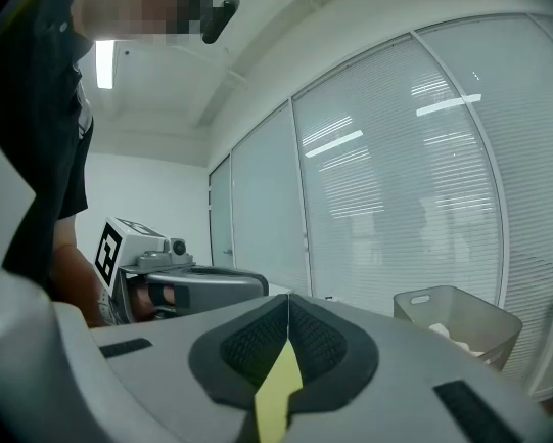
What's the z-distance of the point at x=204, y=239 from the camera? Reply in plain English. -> The image puts the point at x=204, y=239 at a depth of 2.58 metres.
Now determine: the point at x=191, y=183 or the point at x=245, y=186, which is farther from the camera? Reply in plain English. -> Measured from the camera, the farther of the point at x=191, y=183 and the point at x=245, y=186 is the point at x=191, y=183.
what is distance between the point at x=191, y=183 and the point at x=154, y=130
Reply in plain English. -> Measured point to point, the point at x=191, y=183 and the point at x=154, y=130 are 1.23 metres apart.
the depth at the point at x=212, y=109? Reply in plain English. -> The camera depth at the point at x=212, y=109 is 2.43 metres.
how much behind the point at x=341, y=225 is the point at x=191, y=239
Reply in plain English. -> Measured from the camera, the point at x=191, y=239 sits behind the point at x=341, y=225 by 1.57 metres.
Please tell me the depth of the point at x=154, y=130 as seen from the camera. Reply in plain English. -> The distance between the lens and the point at x=154, y=130 is 2.13 metres.
